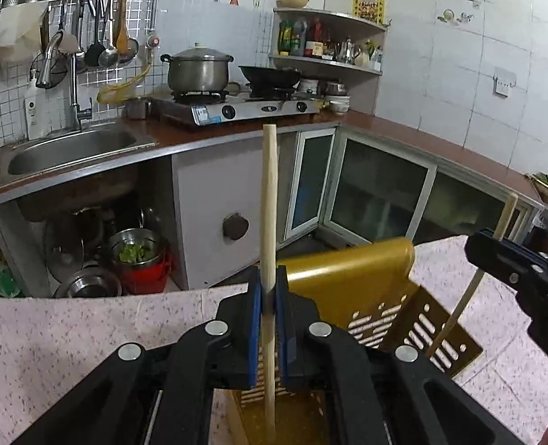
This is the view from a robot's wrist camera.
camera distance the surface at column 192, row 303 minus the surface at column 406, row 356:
239 mm.
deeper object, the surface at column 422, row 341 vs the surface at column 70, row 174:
The surface at column 70, row 174.
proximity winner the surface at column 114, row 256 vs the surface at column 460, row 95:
The surface at column 114, row 256.
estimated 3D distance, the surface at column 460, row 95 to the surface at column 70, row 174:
1894 mm.
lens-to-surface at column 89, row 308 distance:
268 mm.
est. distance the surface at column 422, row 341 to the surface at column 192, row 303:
243 mm.
